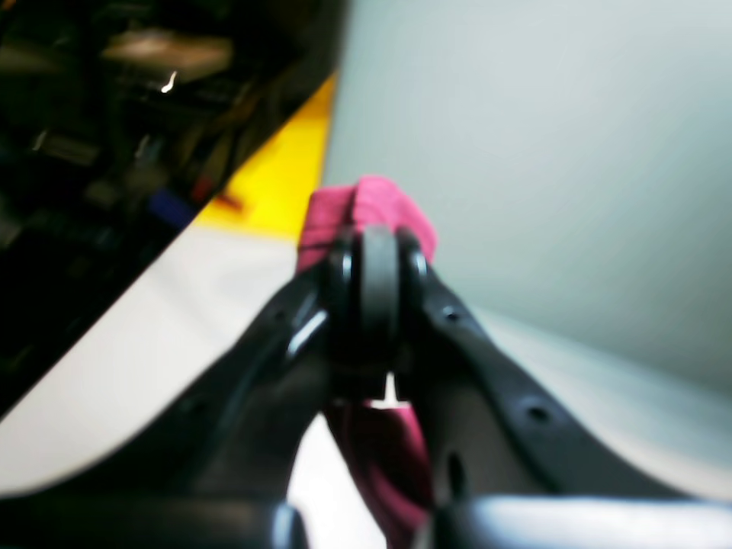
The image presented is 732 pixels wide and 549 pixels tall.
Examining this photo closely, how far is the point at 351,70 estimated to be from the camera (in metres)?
0.397

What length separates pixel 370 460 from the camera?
4.15 inches

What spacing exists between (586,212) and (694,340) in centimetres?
23.4

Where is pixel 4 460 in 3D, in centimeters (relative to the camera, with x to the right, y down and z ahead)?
(-27.0, 13.9, 30.3)

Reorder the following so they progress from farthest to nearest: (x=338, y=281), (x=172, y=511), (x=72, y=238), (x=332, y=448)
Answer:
1. (x=72, y=238)
2. (x=332, y=448)
3. (x=338, y=281)
4. (x=172, y=511)

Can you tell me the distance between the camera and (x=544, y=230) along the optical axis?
1.498 ft

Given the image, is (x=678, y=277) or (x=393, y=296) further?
(x=678, y=277)

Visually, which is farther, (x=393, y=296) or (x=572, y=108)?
(x=572, y=108)

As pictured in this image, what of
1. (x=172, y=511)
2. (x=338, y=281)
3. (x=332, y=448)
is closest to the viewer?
(x=172, y=511)

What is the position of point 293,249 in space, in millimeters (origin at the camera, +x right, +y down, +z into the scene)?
(-97, -33, 558)

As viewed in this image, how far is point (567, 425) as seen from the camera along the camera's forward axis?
6.0 cm

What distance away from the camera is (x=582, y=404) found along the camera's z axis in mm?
467

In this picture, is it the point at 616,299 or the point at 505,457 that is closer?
the point at 505,457

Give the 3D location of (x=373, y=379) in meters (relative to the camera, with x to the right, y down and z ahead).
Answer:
(0.002, 0.027, 0.106)

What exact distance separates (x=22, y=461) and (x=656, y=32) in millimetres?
593

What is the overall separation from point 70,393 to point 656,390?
0.635m

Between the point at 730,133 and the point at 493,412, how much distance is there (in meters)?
0.448

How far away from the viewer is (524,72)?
36.6 centimetres

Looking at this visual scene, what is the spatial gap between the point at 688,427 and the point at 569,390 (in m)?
0.147

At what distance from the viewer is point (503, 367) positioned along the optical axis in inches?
2.83

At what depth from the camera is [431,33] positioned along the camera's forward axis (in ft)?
1.189

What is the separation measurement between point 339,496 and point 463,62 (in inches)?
15.30

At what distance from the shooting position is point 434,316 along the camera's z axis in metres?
0.086
